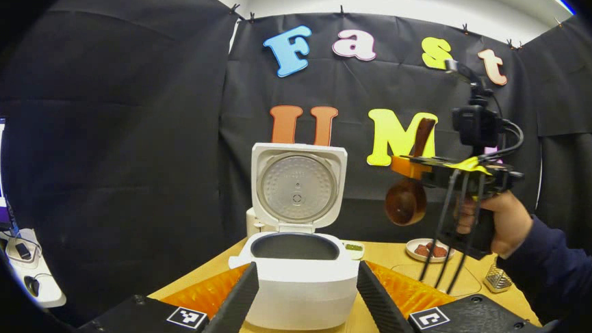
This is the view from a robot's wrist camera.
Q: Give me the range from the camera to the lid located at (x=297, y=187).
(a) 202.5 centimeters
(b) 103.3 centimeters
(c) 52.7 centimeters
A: c
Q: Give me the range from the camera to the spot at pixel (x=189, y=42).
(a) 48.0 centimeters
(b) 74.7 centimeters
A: b
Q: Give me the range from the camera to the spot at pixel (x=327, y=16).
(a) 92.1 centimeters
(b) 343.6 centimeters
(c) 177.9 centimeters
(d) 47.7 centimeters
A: a
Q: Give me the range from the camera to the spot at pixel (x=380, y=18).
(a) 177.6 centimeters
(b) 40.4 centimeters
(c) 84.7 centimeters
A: c
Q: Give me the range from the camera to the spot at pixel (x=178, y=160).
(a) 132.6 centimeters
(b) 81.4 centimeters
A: b
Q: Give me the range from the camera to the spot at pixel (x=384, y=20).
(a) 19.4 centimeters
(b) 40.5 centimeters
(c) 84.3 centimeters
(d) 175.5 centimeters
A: c
